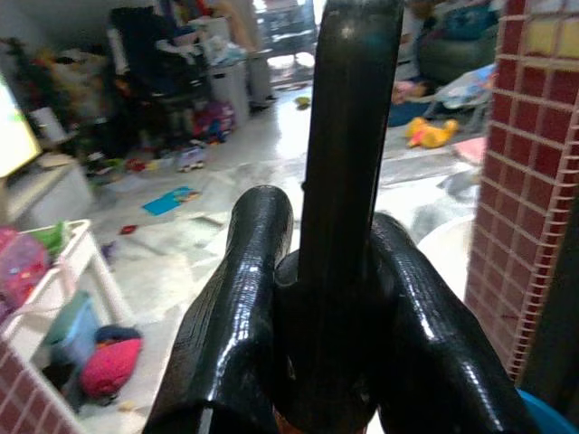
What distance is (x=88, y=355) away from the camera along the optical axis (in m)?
1.045

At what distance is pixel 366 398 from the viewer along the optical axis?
6.7 centimetres

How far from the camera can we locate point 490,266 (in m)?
0.646

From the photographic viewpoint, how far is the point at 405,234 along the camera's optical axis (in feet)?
0.261

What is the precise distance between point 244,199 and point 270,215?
0.062ft

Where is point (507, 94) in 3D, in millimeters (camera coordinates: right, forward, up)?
(301, 515, 170)

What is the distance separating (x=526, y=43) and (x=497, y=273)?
36.1 centimetres

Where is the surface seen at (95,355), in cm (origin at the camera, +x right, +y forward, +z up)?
(-55.2, 102.1, -39.1)

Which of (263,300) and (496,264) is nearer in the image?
(263,300)

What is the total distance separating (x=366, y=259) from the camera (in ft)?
0.198

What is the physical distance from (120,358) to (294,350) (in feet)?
3.722

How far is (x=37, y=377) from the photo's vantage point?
737 mm

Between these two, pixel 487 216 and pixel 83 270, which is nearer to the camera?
pixel 487 216

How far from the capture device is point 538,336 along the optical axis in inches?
23.81

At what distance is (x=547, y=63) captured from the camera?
17.20 inches

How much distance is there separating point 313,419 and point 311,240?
0.115 ft

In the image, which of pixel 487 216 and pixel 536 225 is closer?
pixel 536 225

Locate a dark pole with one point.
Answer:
[348,136]
